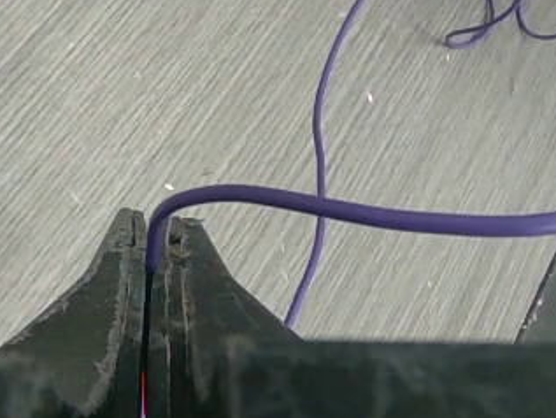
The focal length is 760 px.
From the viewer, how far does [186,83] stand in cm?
24.3

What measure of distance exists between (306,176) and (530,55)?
0.146m

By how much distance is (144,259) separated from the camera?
0.114 metres

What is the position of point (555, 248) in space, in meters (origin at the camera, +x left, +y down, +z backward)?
(-0.124, 0.017, -0.367)

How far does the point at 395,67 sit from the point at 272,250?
93 mm

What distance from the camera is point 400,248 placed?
0.999ft

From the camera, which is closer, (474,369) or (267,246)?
(474,369)

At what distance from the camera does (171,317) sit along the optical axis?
9.2cm

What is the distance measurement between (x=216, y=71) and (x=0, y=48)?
74 mm

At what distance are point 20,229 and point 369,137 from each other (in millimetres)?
141

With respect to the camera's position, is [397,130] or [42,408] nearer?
[42,408]

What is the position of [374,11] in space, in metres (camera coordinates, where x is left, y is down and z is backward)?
(-0.037, -0.077, -0.296)

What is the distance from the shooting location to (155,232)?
129 millimetres

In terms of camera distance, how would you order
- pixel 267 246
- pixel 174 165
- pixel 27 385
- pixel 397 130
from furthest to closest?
pixel 397 130 > pixel 267 246 > pixel 174 165 > pixel 27 385

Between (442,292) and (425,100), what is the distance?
0.252 feet

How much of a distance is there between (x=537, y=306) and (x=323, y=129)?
143 mm

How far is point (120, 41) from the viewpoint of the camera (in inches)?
8.95

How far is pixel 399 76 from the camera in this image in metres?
0.304

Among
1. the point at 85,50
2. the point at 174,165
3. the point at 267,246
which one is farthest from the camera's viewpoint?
the point at 267,246

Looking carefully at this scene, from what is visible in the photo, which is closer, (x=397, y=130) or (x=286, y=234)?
(x=286, y=234)

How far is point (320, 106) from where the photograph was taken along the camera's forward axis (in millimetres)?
277

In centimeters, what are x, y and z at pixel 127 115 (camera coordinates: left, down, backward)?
(4.7, -2.9, -23.0)

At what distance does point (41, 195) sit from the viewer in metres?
0.212
